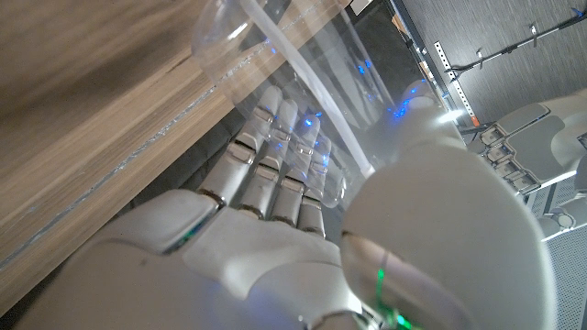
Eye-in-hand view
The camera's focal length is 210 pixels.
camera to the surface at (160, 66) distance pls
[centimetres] That's 16.3 cm.
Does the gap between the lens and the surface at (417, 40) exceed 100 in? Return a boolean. false
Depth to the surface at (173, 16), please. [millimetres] 133 mm or so.
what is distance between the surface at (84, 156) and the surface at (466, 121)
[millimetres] Roughly 2910 mm.
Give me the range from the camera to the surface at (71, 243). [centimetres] Estimated at 36.8 cm.
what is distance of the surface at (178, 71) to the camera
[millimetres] Roughly 189 mm from the viewpoint.
